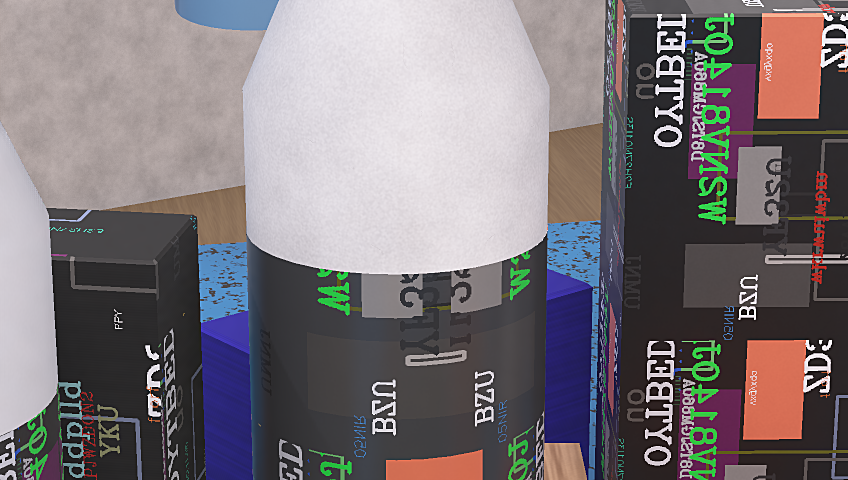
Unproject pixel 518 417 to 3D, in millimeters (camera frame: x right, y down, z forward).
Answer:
(23, 44, 559)

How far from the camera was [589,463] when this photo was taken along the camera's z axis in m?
0.80

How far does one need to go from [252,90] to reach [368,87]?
3.6 centimetres

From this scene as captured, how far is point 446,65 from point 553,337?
23.8cm

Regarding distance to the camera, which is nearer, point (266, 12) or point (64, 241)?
point (64, 241)

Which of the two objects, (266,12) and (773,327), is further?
(266,12)

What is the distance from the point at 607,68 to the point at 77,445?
8.43 inches

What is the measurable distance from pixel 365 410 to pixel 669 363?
0.12 metres

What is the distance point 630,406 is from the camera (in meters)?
0.64

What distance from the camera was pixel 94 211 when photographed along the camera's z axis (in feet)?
1.83

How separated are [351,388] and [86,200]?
3.41 metres

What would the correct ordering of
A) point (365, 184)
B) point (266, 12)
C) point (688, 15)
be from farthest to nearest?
point (266, 12)
point (688, 15)
point (365, 184)

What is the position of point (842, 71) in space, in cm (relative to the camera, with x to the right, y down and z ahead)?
(11.3, -4.6, 60.8)

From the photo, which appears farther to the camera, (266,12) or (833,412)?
(266,12)

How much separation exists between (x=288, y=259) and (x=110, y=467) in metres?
0.07

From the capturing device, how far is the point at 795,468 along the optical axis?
643mm

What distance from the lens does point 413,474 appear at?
0.55 meters

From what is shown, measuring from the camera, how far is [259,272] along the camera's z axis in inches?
21.75

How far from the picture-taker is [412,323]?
53.5cm

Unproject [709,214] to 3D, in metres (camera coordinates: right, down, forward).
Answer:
(0.079, -0.007, 0.620)

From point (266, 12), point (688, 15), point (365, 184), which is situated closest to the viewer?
point (365, 184)

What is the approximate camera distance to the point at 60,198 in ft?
12.72

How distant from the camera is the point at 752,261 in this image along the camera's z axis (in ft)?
2.05
